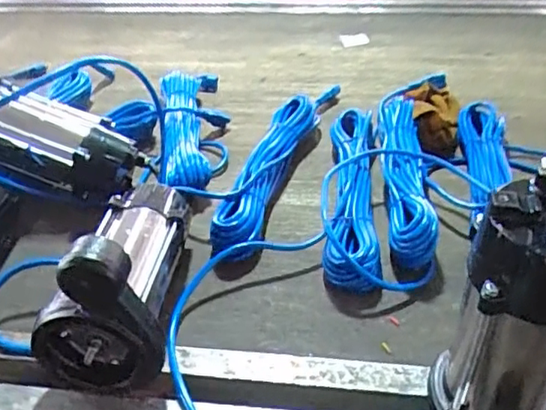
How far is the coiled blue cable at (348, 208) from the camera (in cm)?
77.1
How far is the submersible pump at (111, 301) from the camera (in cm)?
60.8
